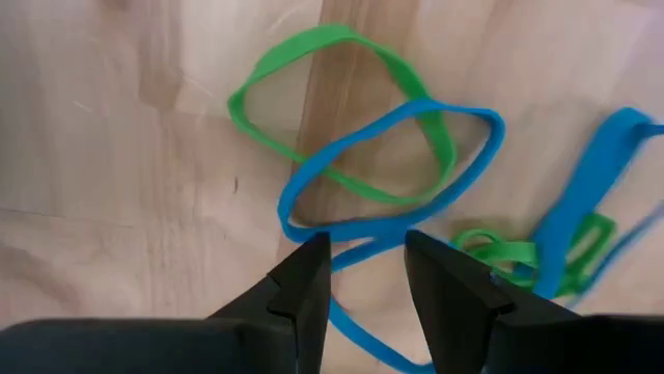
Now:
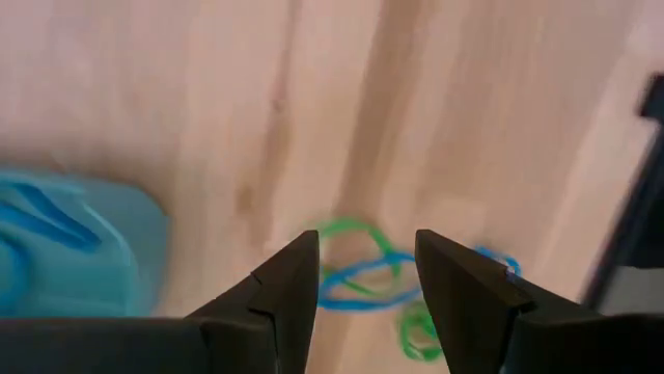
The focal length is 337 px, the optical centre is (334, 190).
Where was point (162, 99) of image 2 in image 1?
out of view
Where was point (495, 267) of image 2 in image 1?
on the gripper
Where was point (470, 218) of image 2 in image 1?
[599, 48]
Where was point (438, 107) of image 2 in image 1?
out of view
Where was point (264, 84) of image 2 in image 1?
out of view
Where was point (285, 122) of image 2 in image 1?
out of view
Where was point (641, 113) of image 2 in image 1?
out of view
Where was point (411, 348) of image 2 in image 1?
hidden
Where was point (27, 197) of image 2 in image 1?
out of view
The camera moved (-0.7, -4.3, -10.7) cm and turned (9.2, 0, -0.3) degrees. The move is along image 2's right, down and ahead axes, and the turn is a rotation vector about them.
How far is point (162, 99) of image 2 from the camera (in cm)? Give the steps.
Same point in image 1: out of view, so can't triangulate
Depth ≈ 17.8 cm
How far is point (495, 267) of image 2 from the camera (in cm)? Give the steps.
Same point in image 1: it moves with the camera, so can't triangulate
Depth ≈ 7.7 cm
